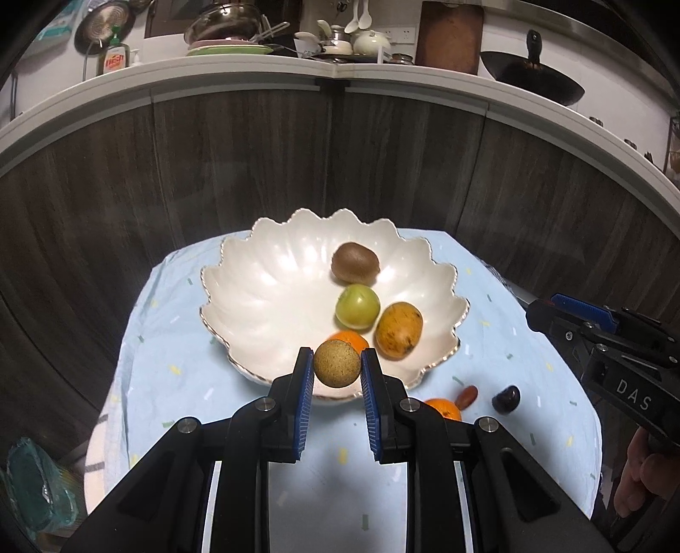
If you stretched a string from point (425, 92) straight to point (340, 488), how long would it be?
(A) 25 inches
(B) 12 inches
(A)
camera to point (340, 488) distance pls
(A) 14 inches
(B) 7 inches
(B)
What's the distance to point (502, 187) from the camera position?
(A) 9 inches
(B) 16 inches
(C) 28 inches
(B)
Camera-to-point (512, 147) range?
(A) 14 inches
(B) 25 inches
(A)
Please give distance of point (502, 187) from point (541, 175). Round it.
3 inches
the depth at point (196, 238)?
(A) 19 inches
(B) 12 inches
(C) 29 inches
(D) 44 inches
(A)
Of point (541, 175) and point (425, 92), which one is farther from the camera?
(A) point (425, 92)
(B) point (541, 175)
(A)
